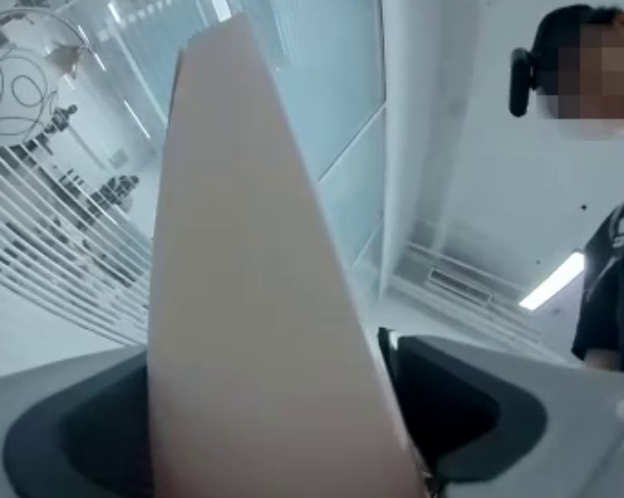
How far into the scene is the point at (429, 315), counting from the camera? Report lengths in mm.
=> Somewhere near 4013 millimeters.
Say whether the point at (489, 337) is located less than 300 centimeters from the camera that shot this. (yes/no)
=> no
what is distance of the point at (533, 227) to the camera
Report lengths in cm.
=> Maybe 257.6 centimeters.
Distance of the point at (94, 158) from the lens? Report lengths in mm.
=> Roughly 448 millimeters from the viewpoint.
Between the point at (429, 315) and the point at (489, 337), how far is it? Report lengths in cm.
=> roughly 96.4 centimeters
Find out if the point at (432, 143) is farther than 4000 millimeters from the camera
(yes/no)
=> no
